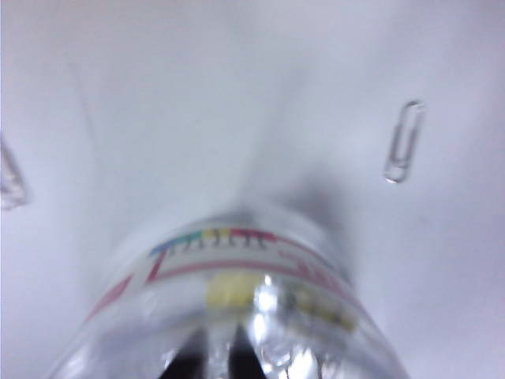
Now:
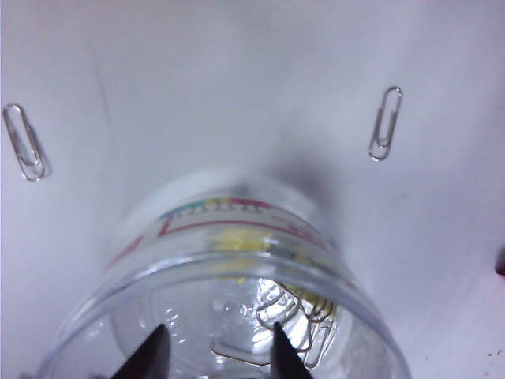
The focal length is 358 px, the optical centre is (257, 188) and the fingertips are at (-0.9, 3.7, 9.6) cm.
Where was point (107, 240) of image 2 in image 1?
[94, 275]
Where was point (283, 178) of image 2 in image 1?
[290, 204]
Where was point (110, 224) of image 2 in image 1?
[97, 257]
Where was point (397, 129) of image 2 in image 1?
[416, 148]
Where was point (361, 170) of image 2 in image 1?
[376, 193]
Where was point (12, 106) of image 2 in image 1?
out of view
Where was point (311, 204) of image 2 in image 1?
[320, 231]
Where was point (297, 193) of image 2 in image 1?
[305, 219]
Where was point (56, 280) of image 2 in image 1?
[38, 320]
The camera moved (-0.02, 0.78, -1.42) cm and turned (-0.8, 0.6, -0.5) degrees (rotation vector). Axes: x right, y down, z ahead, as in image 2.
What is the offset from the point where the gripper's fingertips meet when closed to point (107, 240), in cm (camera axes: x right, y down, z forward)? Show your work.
In image 1: (94, 275)
Lens distortion: small
Corrected for the turn = (94, 275) rotated by (0.8, -0.6, 0.5) degrees = (89, 269)
Parallax in y = 269 - 240 = 29 px
Pixels from centre = 269 - 188 = 81 px
Depth = (focal length · move down - pixels from centre · move ahead) / parallax = (358 · 0.78 - 81 · (-1.42)) / 29 = (279.24 - (-115.02)) / 29 = 394.26 / 29 = 13.6 cm
Right of the camera = (x - centre x) · depth / focal length = (107 - 257) · 13.6 / 358 = -5.7 cm
Down from the camera = (y - centre y) · depth / focal length = (240 - 188) · 13.6 / 358 = 2.0 cm
From the fingertips = (right, down, depth) - fingertips = (-5.7, 2.0, 13.6) - (-0.9, 3.7, 9.6) = (-4.8, -1.7, 4.0) cm
Would the fingertips close on that exact spot? no
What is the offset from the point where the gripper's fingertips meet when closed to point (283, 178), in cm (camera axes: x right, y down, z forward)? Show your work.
In image 1: (290, 204)
Lens distortion: small
Corrected for the turn = (290, 204) rotated by (0.8, -0.6, 0.5) degrees = (286, 199)
Parallax in y = 199 - 178 = 21 px
Pixels from centre = 199 - 188 = 11 px
Depth = (focal length · move down - pixels from centre · move ahead) / parallax = (358 · 0.78 - 11 · (-1.42)) / 21 = (279.24 - (-15.62)) / 21 = 294.86 / 21 = 14.0 cm
Right of the camera = (x - centre x) · depth / focal length = (283 - 257) · 14.0 / 358 = 1.0 cm
Down from the camera = (y - centre y) · depth / focal length = (178 - 188) · 14.0 / 358 = -0.4 cm
From the fingertips = (right, down, depth) - fingertips = (1.0, -0.4, 14.0) - (-0.9, 3.7, 9.6) = (1.9, -4.1, 4.4) cm
Would the fingertips close on that exact spot? no
